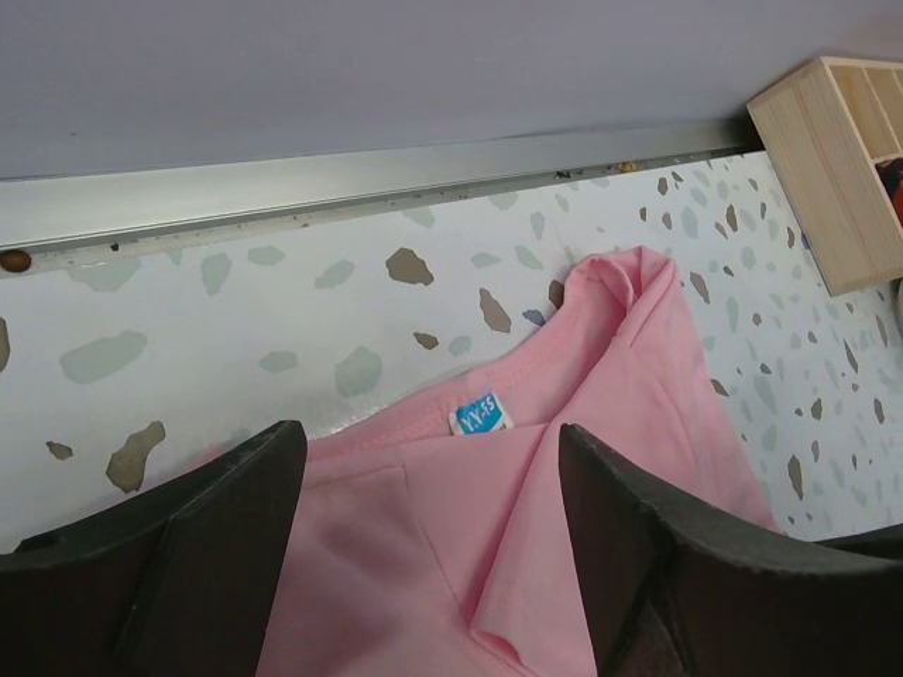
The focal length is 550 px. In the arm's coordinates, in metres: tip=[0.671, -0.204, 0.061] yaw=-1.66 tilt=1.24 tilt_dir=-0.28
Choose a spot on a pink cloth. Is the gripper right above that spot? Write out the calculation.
Pink cloth: at (428, 564)
Going straight down, the gripper lands at: (372, 453)
Error right in the picture ≈ 0.023 m
Error up in the picture ≈ -0.034 m
Picture right, in the arm's axes = (cos(yaw), sin(yaw)) = (cos(-1.66), sin(-1.66)) = (-0.089, -0.996)
Picture up, in the arm's axes = (-sin(yaw), cos(yaw)) = (0.996, -0.089)
Move = error right * picture right + error up * picture up = 0.023 * (-0.089, -0.996) + (-0.034) * (0.996, -0.089) = (-0.036, -0.020) m
Target = tip + move = (0.671, -0.204) + (-0.036, -0.020) = (0.635, -0.224) m
Length of the move = sqrt((-0.036)^2 + (-0.020)^2) = 0.041 m
Lined up (within 0.02 m)? 0.041 >= 0.02, so no
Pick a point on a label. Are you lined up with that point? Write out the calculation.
Label: at (484, 415)
Going straight down, the gripper lands at: (372, 453)
Error right in the picture ≈ 0.045 m
Error up in the picture ≈ 0.018 m
Picture right, in the arm's axes = (cos(yaw), sin(yaw)) = (cos(-1.66), sin(-1.66)) = (-0.089, -0.996)
Picture up, in the arm's axes = (-sin(yaw), cos(yaw)) = (0.996, -0.089)
Move = error right * picture right + error up * picture up = 0.045 * (-0.089, -0.996) + 0.018 * (0.996, -0.089) = (0.014, -0.046) m
Target = tip + move = (0.671, -0.204) + (0.014, -0.046) = (0.685, -0.250) m
Length of the move = sqrt(0.014^2 + (-0.046)^2) = 0.048 m
Lined up (within 0.02 m)? 0.048 >= 0.02, so no
